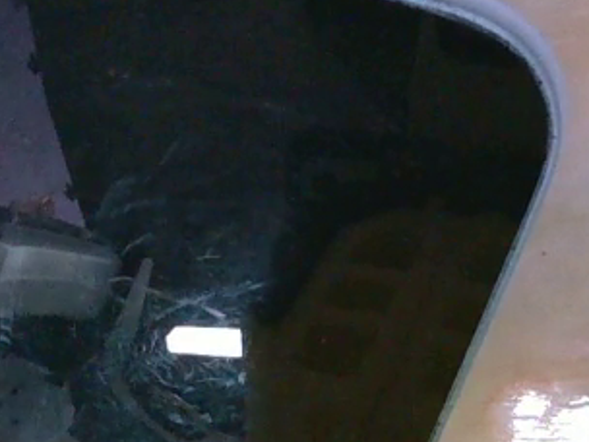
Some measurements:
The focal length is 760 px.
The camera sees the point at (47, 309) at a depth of 9.7 cm.
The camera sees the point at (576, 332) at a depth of 9.0 cm.
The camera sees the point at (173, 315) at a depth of 9.4 cm.
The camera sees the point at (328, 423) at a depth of 9.5 cm.
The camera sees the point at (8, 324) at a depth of 9.9 cm.
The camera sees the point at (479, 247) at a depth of 8.6 cm.
